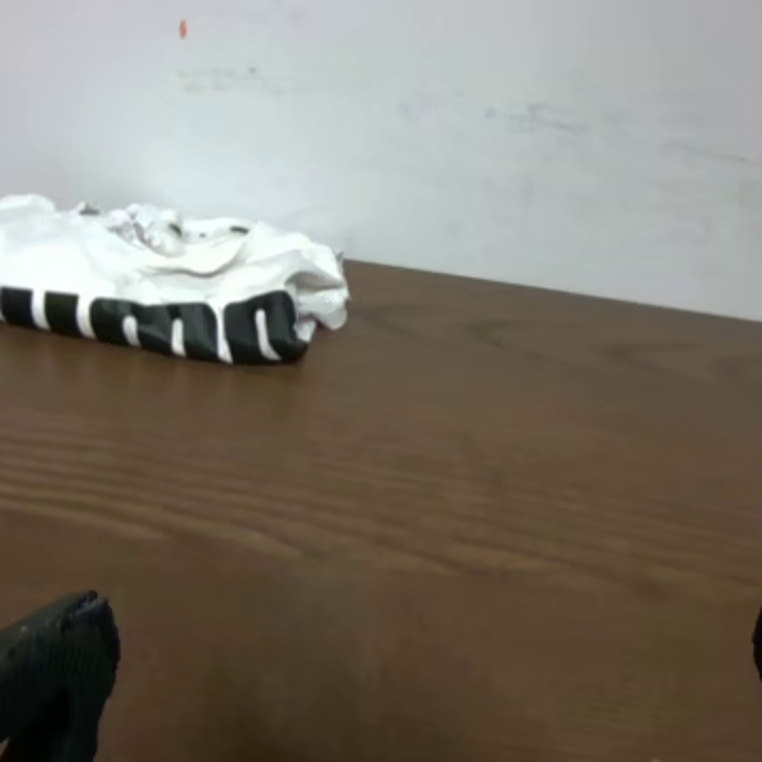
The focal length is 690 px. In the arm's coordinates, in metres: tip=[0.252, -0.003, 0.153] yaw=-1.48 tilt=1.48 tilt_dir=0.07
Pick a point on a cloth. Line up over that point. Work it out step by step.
Cloth: at (202, 288)
Where the gripper would land: below the picture
Error right in the picture ≈ -0.134 m
Error up in the picture ≈ 0.352 m
Picture right, in the arm's axes = (cos(yaw), sin(yaw)) = (cos(-1.48), sin(-1.48)) = (0.091, -0.996)
Picture up, in the arm's axes = (-sin(yaw), cos(yaw)) = (0.996, 0.091)
Move = error right × picture right + error up × picture up = -0.134 × (0.091, -0.996) + 0.352 × (0.996, 0.091) = (0.338, 0.165) m
New position = tip + move = (0.252, -0.003) + (0.338, 0.165) = (0.590, 0.162) m
Length of the move = √(0.338² + 0.165²) = 0.376 m
Already lined up (within 0.02 m)? 0.376 ≥ 0.02, so no
